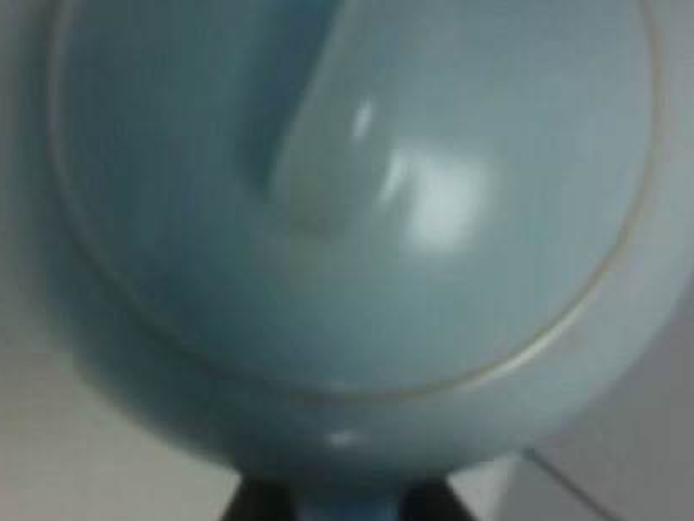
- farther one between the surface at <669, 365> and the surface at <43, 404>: the surface at <669, 365>
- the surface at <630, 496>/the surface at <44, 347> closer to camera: the surface at <44, 347>
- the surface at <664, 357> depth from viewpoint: 391 millimeters
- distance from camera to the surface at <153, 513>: 279 millimeters
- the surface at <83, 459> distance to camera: 256 millimeters
